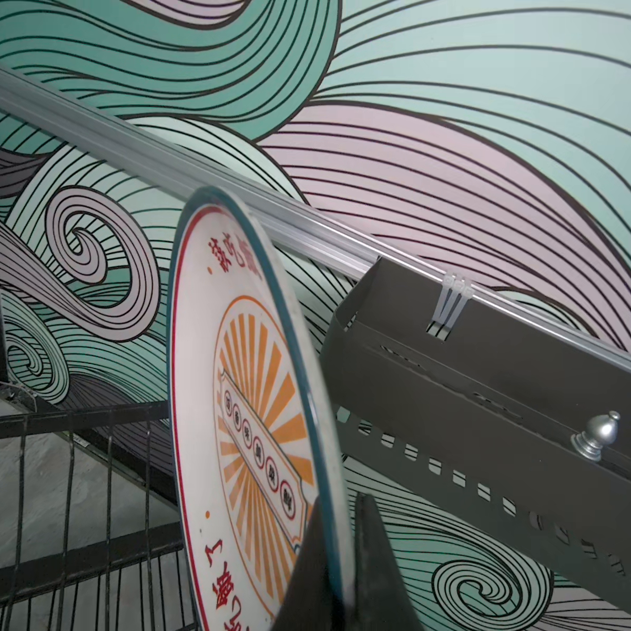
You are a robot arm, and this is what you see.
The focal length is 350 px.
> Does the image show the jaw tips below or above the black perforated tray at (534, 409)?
Below
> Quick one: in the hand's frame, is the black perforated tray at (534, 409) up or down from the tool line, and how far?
Down 0.091 m
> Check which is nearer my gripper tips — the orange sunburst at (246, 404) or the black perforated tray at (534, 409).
The orange sunburst
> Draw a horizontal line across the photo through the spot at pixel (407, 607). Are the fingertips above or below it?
Above
